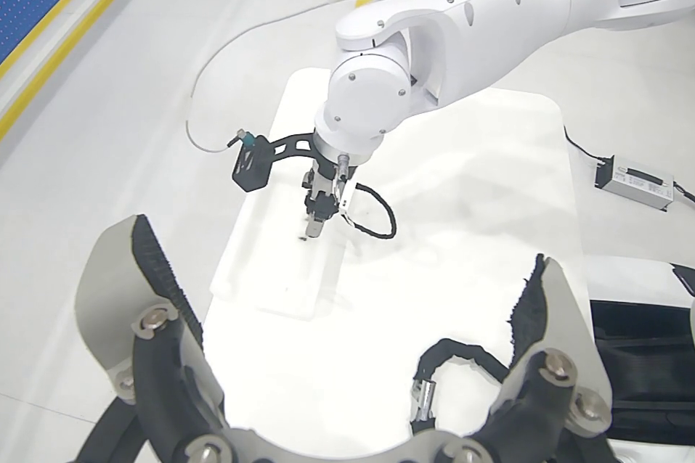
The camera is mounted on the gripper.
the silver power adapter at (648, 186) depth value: 131 cm
